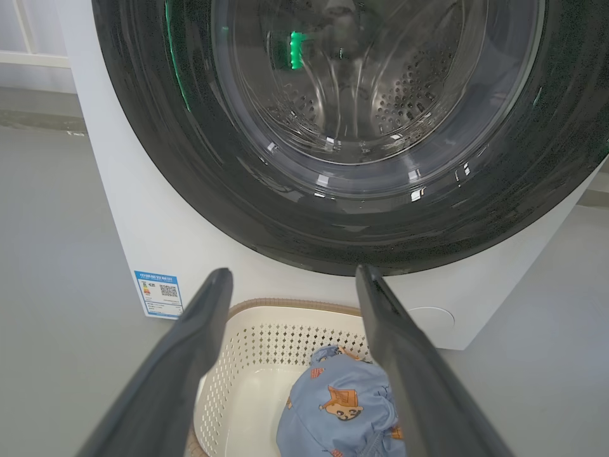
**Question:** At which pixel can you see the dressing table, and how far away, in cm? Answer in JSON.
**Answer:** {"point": null, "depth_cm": null}

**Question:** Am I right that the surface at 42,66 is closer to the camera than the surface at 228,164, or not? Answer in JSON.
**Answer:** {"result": false}

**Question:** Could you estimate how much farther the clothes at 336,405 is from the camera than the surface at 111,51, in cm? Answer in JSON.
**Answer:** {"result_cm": 12.4}

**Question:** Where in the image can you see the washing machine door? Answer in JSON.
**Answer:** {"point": [367, 210]}

